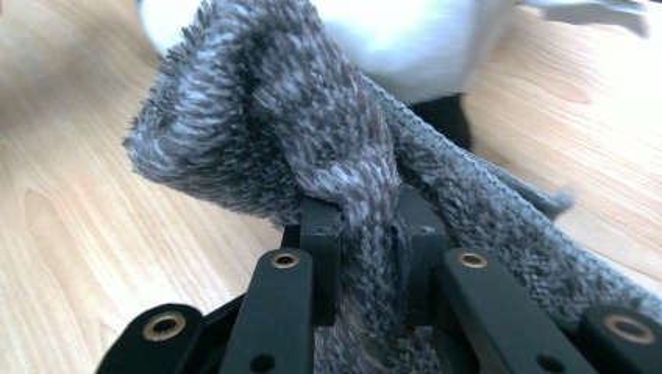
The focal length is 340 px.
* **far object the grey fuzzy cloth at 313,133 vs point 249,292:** grey fuzzy cloth at 313,133
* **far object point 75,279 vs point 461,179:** point 75,279
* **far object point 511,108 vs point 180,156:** point 511,108
